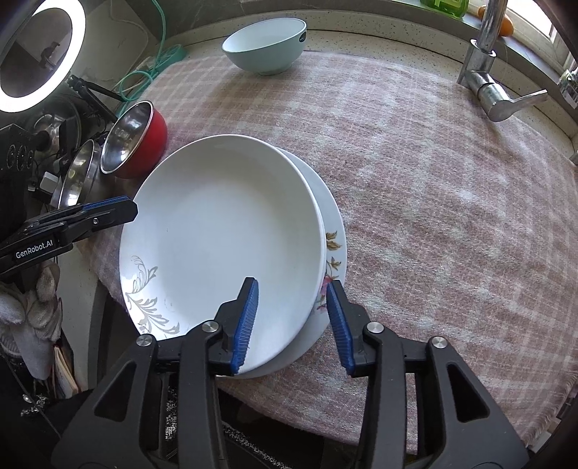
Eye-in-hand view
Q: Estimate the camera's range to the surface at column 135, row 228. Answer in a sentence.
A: The camera sees the surface at column 135, row 228 at a depth of 171 millimetres.
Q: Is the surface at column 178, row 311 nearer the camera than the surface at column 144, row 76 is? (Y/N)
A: Y
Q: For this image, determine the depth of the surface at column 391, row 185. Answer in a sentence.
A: The estimated depth of the surface at column 391, row 185 from the camera is 174 millimetres.
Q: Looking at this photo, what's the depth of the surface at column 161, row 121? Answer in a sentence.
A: Along the camera's viewing axis, the surface at column 161, row 121 is 223 millimetres out.
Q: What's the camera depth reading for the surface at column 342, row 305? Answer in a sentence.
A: The surface at column 342, row 305 has a depth from the camera of 92 millimetres.
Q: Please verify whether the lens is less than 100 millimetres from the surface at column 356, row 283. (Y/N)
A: N
